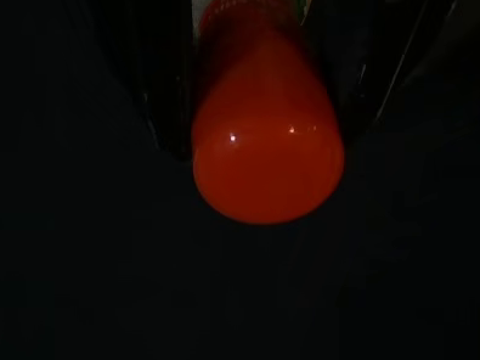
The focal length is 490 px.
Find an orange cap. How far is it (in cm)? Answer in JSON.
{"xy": [265, 134], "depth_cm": 7.3}
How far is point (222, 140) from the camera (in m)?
0.075
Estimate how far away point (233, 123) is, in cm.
7.4
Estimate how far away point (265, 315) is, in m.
0.674
